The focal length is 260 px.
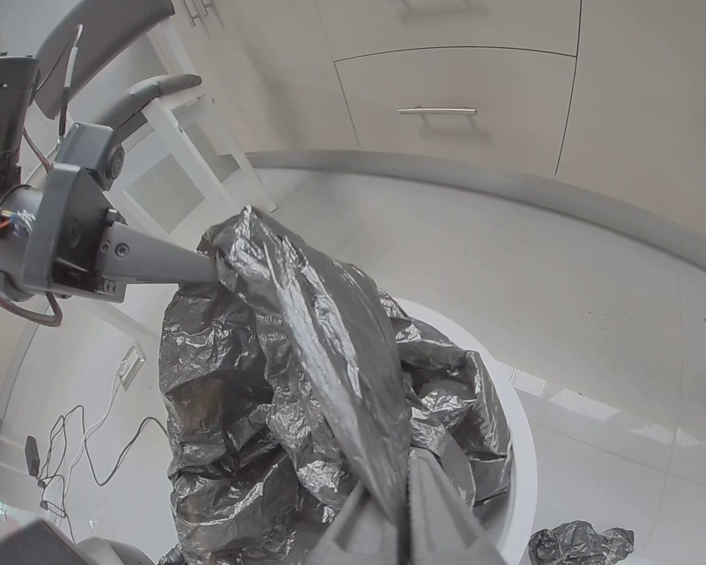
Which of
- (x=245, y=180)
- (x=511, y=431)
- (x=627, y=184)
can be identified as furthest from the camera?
(x=245, y=180)

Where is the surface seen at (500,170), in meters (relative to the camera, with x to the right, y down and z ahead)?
(0.308, -0.251, 0.498)

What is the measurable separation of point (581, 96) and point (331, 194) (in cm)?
64.4

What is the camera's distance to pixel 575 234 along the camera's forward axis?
1.409 feet

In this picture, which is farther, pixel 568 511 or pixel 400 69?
pixel 400 69

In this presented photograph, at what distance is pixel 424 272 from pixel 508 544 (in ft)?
1.476

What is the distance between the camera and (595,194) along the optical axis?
38.0 centimetres

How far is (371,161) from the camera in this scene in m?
0.729

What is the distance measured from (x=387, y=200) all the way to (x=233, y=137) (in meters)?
0.442

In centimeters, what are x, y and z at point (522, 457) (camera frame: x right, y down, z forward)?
(8.1, 8.6, 9.6)

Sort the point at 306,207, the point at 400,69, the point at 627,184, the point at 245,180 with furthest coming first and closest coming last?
1. the point at 245,180
2. the point at 306,207
3. the point at 400,69
4. the point at 627,184

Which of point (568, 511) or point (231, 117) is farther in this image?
point (231, 117)

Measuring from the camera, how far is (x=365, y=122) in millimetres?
568

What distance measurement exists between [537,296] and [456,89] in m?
0.393

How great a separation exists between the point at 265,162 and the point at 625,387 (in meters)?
1.286

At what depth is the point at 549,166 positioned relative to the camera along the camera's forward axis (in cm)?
38.1

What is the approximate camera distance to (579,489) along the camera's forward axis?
7.90 inches

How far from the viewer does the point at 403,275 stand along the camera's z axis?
0.507 meters

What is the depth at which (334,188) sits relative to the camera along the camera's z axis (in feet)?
2.578

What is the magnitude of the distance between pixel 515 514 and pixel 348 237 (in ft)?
1.945

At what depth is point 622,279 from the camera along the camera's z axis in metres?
0.340

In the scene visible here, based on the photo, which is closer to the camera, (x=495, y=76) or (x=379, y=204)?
(x=495, y=76)

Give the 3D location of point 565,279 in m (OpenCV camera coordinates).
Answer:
(0.378, -0.013, 0.384)
